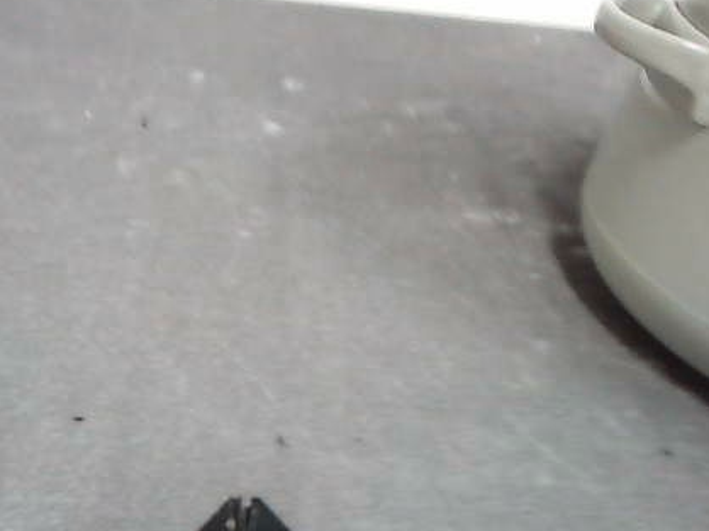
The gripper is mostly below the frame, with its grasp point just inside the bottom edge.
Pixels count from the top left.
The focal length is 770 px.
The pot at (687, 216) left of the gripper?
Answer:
No.
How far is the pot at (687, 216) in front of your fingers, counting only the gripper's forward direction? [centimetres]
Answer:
Roughly 18.2 centimetres.
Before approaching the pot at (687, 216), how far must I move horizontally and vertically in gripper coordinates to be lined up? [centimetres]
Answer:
Right by 16.9 centimetres; up by 2.3 centimetres.
